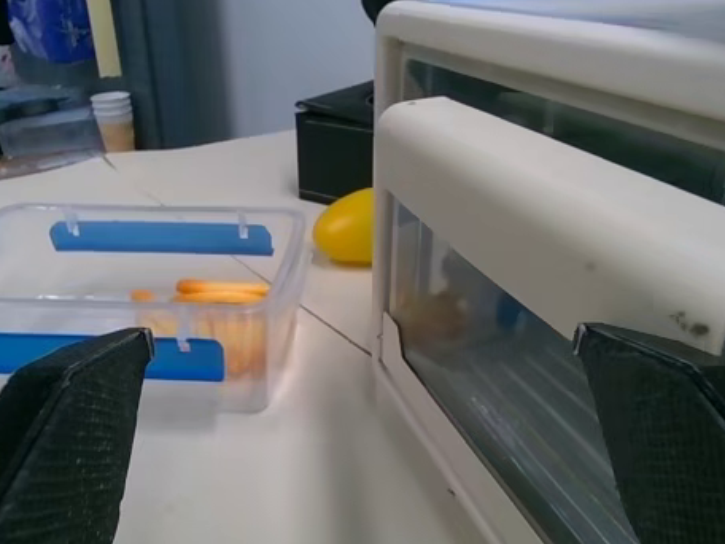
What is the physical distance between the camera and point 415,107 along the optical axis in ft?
0.605

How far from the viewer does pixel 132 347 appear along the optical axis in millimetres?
92

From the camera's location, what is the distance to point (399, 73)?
0.247 m

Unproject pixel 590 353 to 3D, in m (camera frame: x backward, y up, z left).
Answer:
(-0.098, -0.013, -0.035)

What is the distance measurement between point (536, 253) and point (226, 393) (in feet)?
0.733

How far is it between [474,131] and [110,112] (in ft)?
3.643

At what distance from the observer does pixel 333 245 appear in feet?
1.506

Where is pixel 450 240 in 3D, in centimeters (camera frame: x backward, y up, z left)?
(-16.5, 0.8, -2.3)

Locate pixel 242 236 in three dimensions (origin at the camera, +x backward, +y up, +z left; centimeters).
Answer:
(-40.1, 2.3, 7.7)

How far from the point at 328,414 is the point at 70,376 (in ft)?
0.820

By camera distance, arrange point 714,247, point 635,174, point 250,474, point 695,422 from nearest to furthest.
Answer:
1. point 695,422
2. point 714,247
3. point 635,174
4. point 250,474

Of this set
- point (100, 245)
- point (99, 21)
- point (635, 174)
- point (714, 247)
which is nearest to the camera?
point (714, 247)

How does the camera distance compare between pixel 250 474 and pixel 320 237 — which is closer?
pixel 250 474

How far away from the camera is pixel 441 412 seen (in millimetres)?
245

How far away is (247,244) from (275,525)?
199 mm

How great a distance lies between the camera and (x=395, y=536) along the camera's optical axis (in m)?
0.243

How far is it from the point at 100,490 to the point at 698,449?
0.072 metres

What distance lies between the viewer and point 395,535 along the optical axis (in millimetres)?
244

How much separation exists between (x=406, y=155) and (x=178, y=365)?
163 millimetres

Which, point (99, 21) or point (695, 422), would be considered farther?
point (99, 21)

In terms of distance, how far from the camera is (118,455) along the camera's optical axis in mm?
86

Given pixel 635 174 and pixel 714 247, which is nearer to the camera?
pixel 714 247

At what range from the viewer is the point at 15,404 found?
0.222 ft
